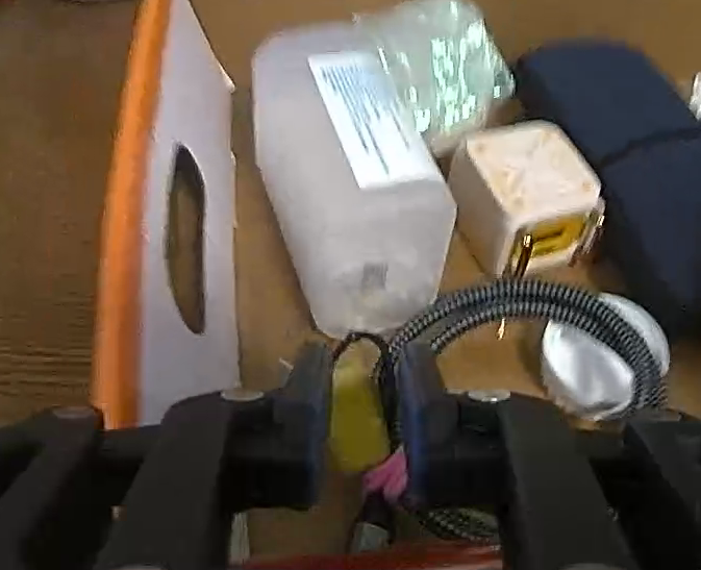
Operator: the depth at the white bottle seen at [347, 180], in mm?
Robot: 208 mm
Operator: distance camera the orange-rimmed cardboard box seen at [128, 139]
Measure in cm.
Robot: 20.2 cm
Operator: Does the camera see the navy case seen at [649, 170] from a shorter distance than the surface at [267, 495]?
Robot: No
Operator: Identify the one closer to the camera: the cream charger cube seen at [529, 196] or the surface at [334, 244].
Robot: The surface at [334, 244]
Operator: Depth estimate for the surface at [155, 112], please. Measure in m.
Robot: 0.221 m
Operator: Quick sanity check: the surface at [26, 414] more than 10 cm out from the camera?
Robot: Yes
